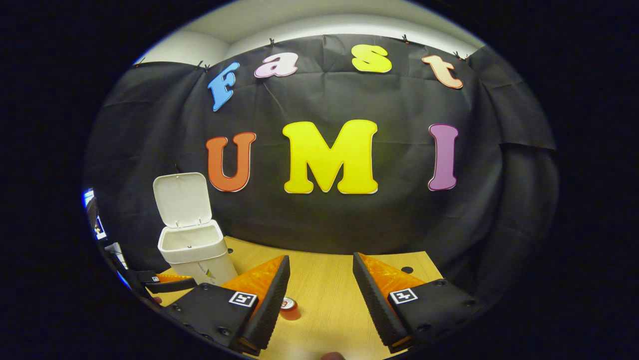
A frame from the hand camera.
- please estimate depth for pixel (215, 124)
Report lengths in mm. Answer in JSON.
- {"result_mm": 628}
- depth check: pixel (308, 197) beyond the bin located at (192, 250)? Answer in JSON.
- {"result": true}
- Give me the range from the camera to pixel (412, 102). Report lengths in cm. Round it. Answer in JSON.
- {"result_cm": 50}
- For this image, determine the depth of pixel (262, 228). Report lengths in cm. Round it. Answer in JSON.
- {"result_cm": 69}
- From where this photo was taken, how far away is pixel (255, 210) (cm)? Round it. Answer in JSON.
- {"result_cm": 67}
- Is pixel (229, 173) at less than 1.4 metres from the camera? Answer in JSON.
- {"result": true}
